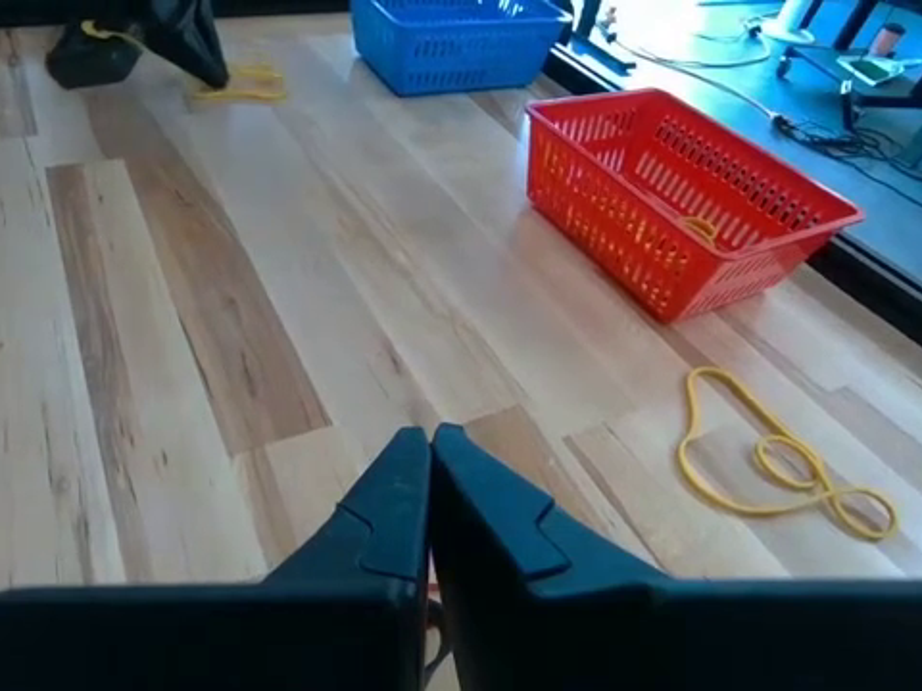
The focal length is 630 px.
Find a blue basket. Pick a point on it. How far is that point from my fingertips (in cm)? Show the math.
Where the fingertips would meet: at (436, 452), depth ≈ 10.9 cm
Blue basket: at (442, 47), depth ≈ 45.6 cm
Forward = object depth - fingertip depth = 45.6 - 10.9 = 34.7 cm
Right of the fingertips ≈ 3.8 cm
Down from the fingertips ≈ -23.8 cm
Straight-line distance = √(forward² + right² + down²) = √(34.7² + 3.8² + (-23.8)²) = 42.2 cm
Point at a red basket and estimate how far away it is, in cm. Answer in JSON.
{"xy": [629, 202], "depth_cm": 31.2}
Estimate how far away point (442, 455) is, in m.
0.090
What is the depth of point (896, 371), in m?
0.321
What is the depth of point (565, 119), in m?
0.374
